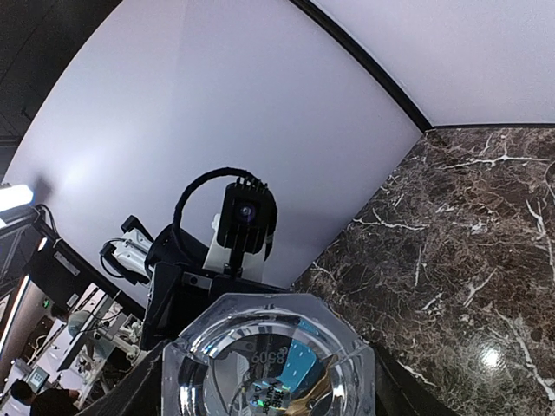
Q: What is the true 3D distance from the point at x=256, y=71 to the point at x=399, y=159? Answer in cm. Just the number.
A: 48.0
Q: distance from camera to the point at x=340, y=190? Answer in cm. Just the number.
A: 82.4
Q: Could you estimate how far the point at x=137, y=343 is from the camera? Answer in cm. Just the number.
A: 130.3
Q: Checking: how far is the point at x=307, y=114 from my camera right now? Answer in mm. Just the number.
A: 776
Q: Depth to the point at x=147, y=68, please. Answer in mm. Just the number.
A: 706
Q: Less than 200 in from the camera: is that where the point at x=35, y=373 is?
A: yes
